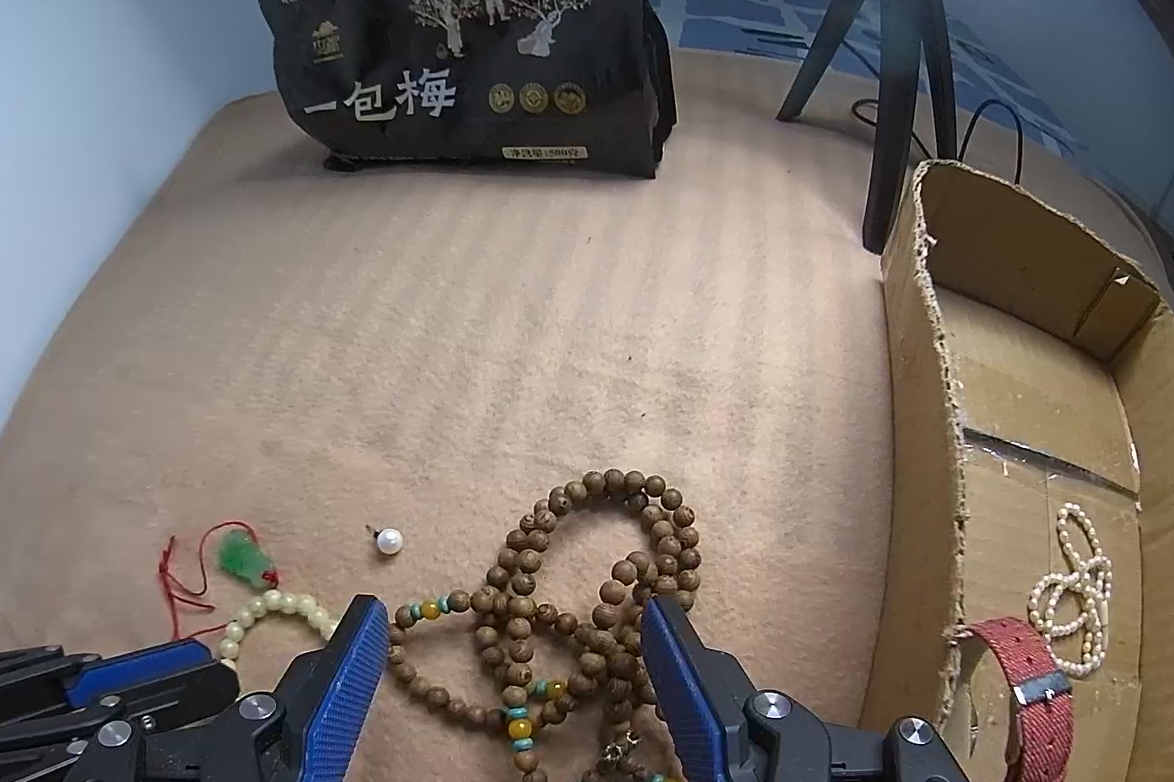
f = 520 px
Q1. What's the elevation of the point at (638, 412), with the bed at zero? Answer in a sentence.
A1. It's 0.0 cm up.

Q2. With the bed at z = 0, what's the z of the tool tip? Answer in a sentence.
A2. The drop is 2.5 cm.

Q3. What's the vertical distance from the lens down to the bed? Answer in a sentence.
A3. The camera is at 15.5 cm.

